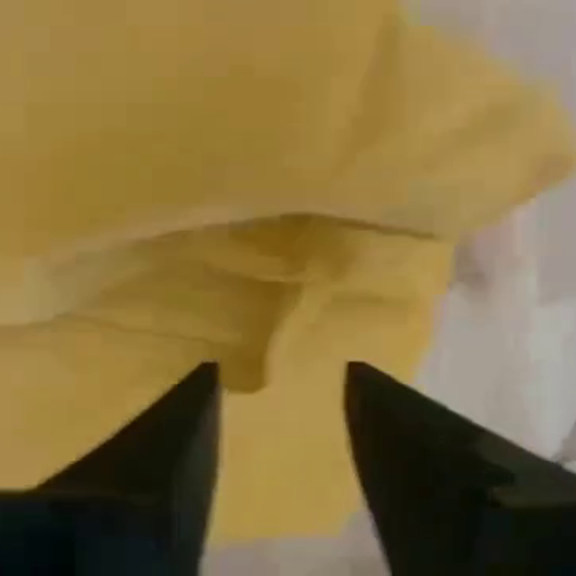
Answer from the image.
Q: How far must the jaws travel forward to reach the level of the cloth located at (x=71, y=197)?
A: 2.0 in
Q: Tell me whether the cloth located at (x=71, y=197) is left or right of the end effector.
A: left
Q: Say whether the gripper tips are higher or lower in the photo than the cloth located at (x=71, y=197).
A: lower
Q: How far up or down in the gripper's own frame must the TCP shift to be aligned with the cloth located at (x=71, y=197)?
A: up by 1.2 in
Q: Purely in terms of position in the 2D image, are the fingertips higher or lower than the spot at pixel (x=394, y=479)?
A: higher
